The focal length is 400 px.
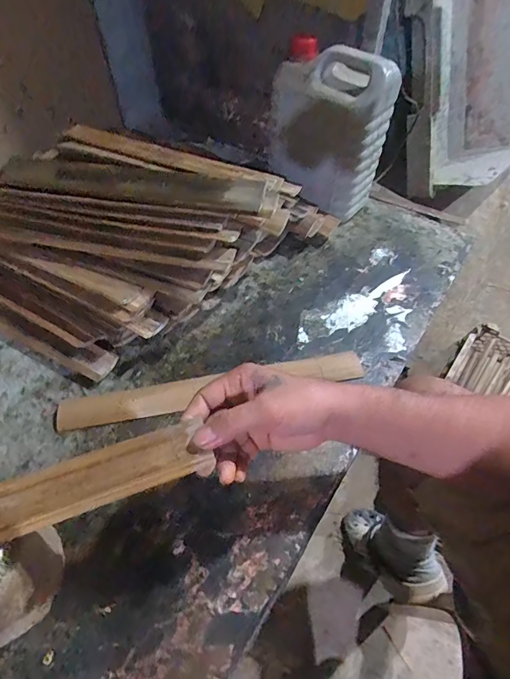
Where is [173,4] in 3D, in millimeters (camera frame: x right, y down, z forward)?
(-145, -597, 716)

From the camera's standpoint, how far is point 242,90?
0.743 m

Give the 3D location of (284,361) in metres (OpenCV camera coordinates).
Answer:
(0.038, 0.028, 0.520)

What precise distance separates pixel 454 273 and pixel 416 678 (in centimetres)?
72.5

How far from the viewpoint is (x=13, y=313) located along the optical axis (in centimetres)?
54.7

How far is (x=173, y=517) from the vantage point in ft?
1.314

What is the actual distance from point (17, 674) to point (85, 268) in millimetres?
409

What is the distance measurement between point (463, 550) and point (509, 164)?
44.83 inches

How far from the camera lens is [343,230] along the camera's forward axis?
0.686 m

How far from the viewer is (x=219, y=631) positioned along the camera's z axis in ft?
1.120

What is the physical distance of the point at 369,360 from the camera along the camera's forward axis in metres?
0.524

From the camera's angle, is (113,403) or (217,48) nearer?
(113,403)

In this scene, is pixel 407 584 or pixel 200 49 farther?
pixel 200 49

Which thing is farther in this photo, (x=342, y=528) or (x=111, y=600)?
(x=342, y=528)

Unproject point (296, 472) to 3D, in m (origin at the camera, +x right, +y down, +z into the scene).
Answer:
(0.044, 0.143, 0.430)

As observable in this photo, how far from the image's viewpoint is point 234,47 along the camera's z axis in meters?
0.701

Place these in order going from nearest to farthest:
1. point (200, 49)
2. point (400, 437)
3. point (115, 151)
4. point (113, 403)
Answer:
1. point (400, 437)
2. point (113, 403)
3. point (115, 151)
4. point (200, 49)

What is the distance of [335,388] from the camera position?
1.126ft

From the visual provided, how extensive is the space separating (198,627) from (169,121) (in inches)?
35.58

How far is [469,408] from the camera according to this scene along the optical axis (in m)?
0.357

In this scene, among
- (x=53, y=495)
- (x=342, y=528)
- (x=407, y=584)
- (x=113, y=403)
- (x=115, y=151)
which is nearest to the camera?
(x=53, y=495)

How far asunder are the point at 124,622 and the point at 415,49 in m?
1.168

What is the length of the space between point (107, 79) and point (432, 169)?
0.785 m
